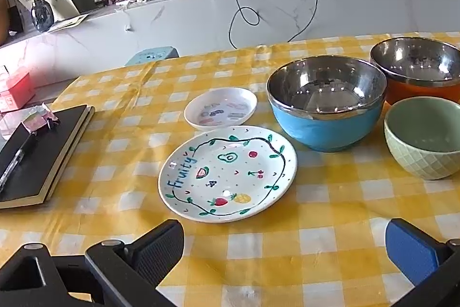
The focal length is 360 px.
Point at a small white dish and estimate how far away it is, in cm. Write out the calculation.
Position in the image: (230, 105)
Opposite edges: (184, 113), (257, 102)
Span in pixels = sqrt((257 - 184)**2 + (113 - 102)**2) = 74 px
Actual span ~ 9.7 cm
Distance from the camera = focal length * actual span / span in pixels = 360 * 9.7 / 74 = 47.2 cm
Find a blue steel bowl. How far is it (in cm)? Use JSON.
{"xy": [325, 101], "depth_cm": 39.4}
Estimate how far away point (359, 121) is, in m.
0.335
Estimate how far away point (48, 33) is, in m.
1.523
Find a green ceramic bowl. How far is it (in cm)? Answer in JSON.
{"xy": [432, 135], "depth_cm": 35.7}
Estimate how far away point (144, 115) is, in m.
0.491
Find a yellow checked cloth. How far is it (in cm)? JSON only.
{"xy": [310, 259], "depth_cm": 27.9}
